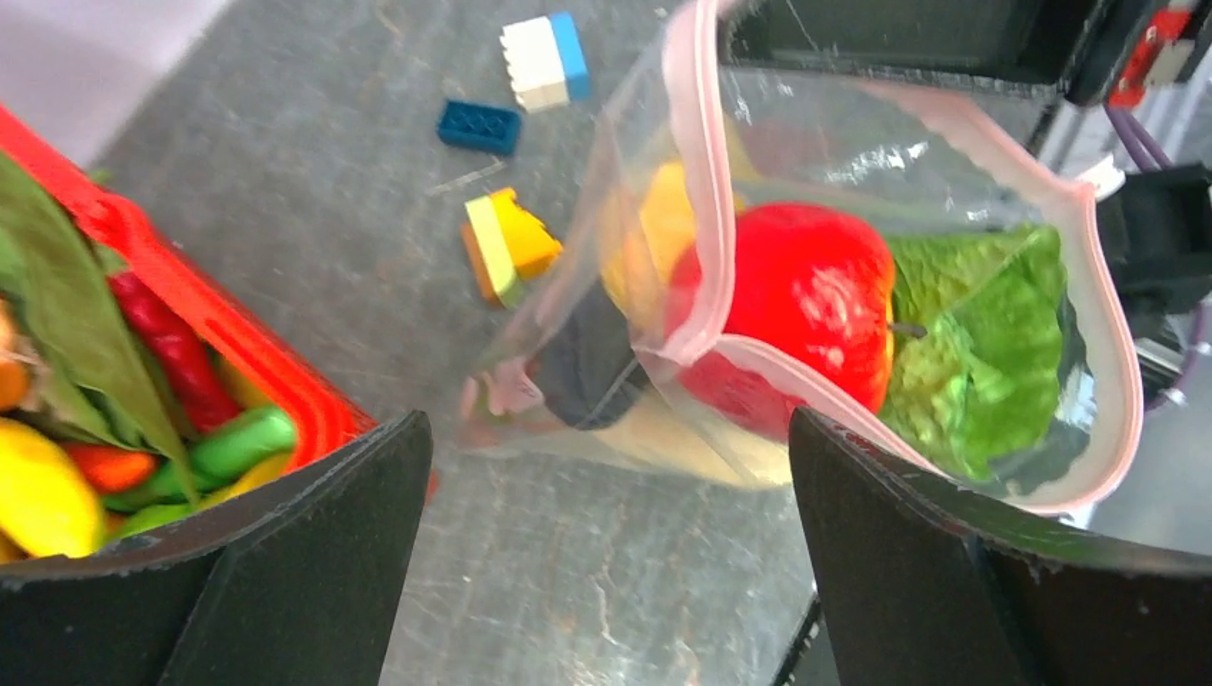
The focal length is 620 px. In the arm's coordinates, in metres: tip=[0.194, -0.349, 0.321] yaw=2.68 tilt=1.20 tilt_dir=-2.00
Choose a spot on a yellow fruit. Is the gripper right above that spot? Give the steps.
Yellow fruit: pixel (52, 520)
Spot straight below the gripper: (647, 504)
Error right in the image ≈ -0.264 m
Error up in the image ≈ -0.015 m
Image right, in the arm's axes = (cos(yaw), sin(yaw)) = (cos(2.68), sin(2.68)) = (-0.895, 0.445)
Image up, in the arm's axes = (-sin(yaw), cos(yaw)) = (-0.445, -0.895)
Move = error right × image right + error up × image up = -0.264 × (-0.895, 0.445) + (-0.015) × (-0.445, -0.895) = (0.243, -0.104) m
Target = tip + move = (0.194, -0.349) + (0.243, -0.104) = (0.437, -0.453) m
Length of the move = √(0.243² + (-0.104)²) = 0.264 m
Lined up (within 0.02 m)? 0.264 ≥ 0.02, so no
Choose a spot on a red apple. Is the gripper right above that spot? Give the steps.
Red apple: pixel (813, 257)
Spot straight below the gripper: (647, 504)
Error right in the image ≈ 0.060 m
Error up in the image ≈ 0.053 m
Image right, in the arm's axes = (cos(yaw), sin(yaw)) = (cos(2.68), sin(2.68)) = (-0.895, 0.445)
Image up, in the arm's axes = (-sin(yaw), cos(yaw)) = (-0.445, -0.895)
Move = error right × image right + error up × image up = 0.060 × (-0.895, 0.445) + 0.053 × (-0.445, -0.895) = (-0.077, -0.021) m
Target = tip + move = (0.194, -0.349) + (-0.077, -0.021) = (0.117, -0.370) m
Length of the move = √((-0.077)² + (-0.021)²) = 0.080 m
Lined up (within 0.02 m)? 0.080 ≥ 0.02, so no
